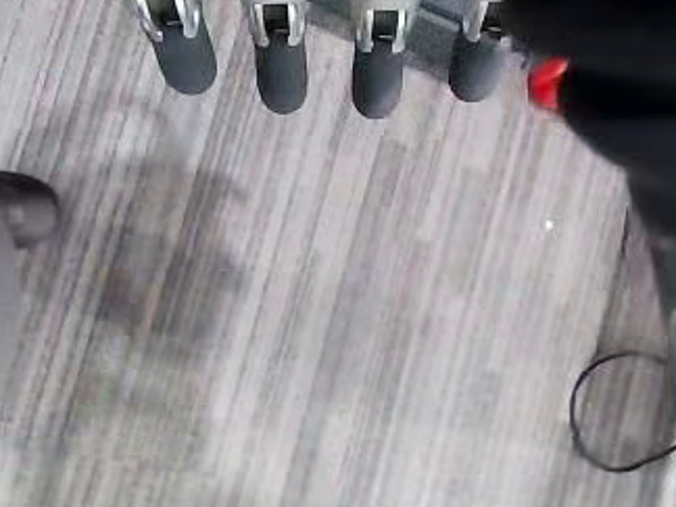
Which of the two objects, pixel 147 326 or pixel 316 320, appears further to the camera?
pixel 316 320

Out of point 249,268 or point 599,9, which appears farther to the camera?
point 249,268

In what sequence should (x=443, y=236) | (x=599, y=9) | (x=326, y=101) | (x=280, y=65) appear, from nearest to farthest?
(x=599, y=9) → (x=280, y=65) → (x=326, y=101) → (x=443, y=236)

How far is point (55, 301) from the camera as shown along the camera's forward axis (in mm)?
579

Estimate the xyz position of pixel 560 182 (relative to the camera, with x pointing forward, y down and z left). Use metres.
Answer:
(0.753, -0.085, -0.267)

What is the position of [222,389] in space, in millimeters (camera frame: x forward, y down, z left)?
(630, 134, 114)

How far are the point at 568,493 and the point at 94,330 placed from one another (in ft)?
1.930

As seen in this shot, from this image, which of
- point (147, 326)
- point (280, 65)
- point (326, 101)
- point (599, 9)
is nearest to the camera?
point (599, 9)

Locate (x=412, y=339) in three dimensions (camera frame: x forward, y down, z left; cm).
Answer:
(69.8, 9.4, -8.2)

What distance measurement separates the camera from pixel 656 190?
0.082 m

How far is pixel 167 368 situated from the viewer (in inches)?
24.11

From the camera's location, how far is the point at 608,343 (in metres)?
0.790

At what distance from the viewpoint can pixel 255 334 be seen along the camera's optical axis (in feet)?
2.097

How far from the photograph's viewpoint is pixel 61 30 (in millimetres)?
571

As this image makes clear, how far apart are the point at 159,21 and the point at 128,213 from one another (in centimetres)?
47.8

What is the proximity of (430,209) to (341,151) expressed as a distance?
0.121 meters

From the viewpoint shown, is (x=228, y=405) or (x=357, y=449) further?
(x=357, y=449)

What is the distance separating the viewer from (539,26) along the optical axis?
0.233ft

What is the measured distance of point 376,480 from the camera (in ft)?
2.260

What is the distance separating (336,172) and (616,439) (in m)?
0.500

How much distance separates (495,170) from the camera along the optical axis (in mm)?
723

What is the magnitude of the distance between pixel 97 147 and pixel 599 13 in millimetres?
581

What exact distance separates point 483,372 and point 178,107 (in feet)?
1.444
